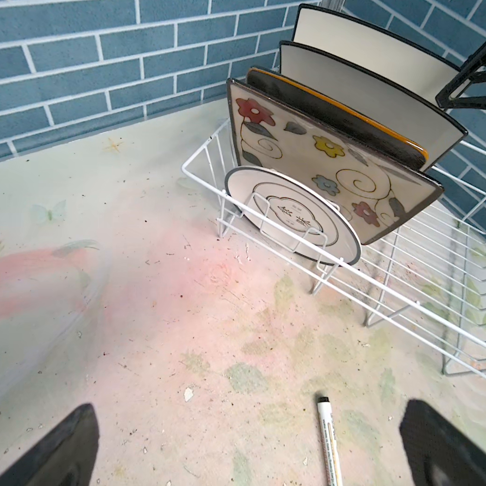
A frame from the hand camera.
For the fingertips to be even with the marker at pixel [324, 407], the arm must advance 0.166 m.
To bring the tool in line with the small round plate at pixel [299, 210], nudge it right.
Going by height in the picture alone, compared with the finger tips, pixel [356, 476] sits lower.
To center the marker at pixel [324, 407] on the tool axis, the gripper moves 0.086 m right and 0.225 m down.
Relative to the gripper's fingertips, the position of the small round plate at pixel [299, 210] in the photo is higher.
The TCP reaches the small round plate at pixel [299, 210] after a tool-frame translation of 0.063 m right, 0.050 m down and 0.271 m forward.
